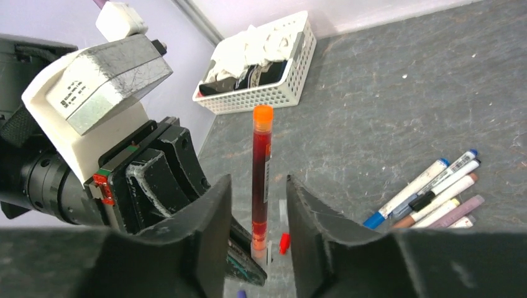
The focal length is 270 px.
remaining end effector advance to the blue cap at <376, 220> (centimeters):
7.8
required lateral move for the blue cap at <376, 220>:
right
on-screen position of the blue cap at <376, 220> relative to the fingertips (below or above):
below
